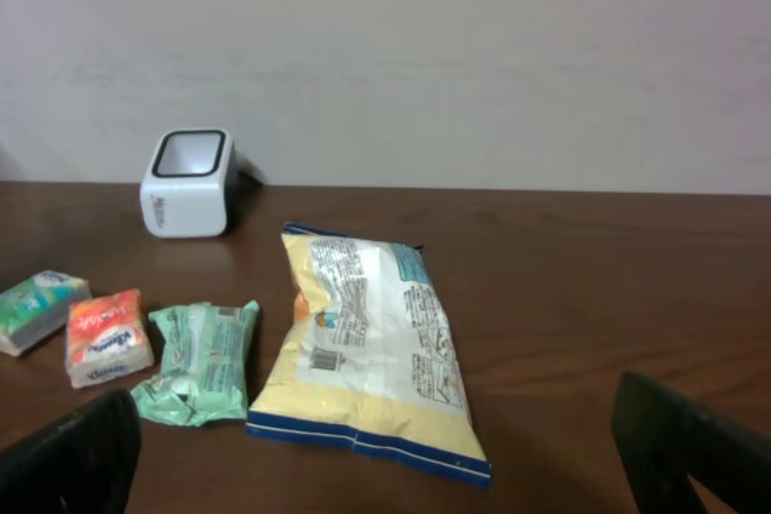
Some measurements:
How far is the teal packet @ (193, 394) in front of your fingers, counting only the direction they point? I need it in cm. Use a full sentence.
The axial distance from the jaws to the teal packet @ (193, 394) is 14.4 cm.

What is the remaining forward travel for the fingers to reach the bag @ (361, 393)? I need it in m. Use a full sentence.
Looking down the gripper's axis, the fingertips are behind the bag @ (361, 393) by 0.120 m.

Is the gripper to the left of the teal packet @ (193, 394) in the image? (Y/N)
N

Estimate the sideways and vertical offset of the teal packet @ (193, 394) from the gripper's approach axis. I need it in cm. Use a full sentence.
Aligning the claw with the teal packet @ (193, 394) in gripper coordinates takes 10.4 cm to the left and 11.9 cm down.

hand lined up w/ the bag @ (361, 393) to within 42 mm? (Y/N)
N

